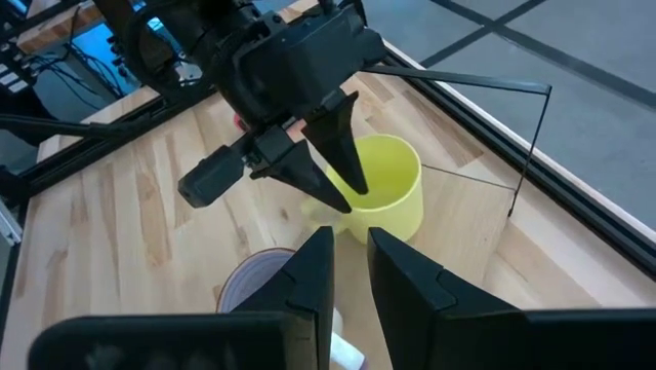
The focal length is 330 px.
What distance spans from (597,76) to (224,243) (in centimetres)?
179.6

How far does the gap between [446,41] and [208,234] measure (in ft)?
6.27

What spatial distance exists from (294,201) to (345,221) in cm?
14.7

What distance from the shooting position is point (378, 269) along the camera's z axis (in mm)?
94

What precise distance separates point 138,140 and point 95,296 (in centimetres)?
32.5

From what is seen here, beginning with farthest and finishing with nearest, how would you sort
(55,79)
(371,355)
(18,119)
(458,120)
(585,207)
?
(55,79) → (18,119) → (458,120) → (585,207) → (371,355)

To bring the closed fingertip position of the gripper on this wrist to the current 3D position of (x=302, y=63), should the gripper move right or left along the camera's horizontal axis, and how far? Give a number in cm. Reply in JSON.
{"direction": "left", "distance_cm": 2.3}

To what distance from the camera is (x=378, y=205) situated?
369 millimetres

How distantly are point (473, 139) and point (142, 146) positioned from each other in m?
0.61

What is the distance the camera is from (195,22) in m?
0.20

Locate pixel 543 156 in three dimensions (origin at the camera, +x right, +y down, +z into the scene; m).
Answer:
(0.257, -0.032, 0.391)

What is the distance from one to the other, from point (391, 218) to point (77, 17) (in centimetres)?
166.0

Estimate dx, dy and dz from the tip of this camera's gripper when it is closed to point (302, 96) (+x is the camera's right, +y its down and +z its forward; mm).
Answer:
(-25, -70, 89)

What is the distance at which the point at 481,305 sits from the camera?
0.06 m

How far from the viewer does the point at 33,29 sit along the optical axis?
1.39 m

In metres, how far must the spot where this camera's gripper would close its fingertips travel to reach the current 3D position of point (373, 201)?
0.26

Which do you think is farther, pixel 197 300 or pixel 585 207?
pixel 197 300

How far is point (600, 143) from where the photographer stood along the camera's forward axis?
1.30 m

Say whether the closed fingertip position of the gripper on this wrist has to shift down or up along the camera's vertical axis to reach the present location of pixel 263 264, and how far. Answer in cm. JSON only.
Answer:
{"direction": "down", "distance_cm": 4.7}

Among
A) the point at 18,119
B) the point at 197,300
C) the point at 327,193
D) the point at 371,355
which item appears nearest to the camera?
the point at 327,193

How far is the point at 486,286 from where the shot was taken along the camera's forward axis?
33.7cm

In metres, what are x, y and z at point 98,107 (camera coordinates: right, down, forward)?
(-1.175, -0.393, 1.704)

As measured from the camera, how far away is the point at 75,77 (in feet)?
5.15

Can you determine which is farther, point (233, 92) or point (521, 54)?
point (521, 54)

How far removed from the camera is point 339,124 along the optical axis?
24.7cm

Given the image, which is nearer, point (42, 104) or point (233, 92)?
point (233, 92)

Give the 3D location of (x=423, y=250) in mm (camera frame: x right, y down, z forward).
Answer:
(100, 68, 341)
